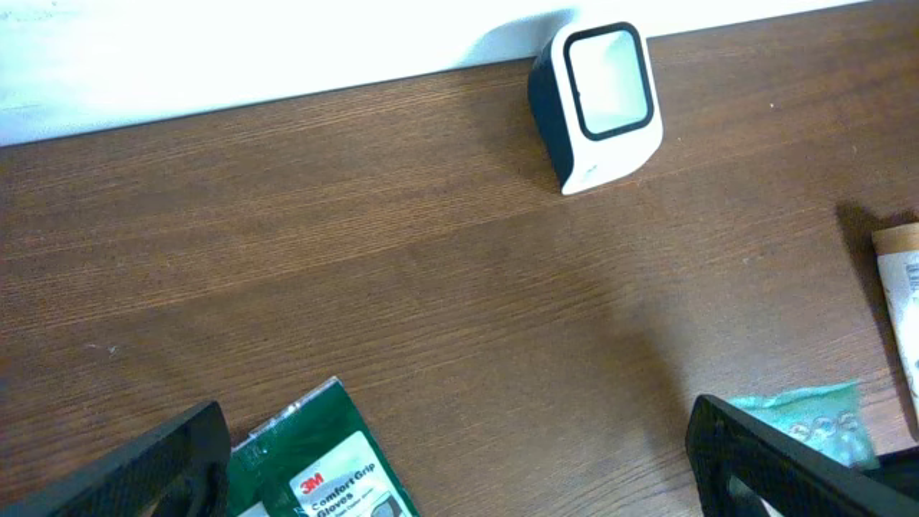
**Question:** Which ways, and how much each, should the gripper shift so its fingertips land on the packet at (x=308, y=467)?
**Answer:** The move is 11.1 cm left, 21.3 cm down and 16.5 cm forward.

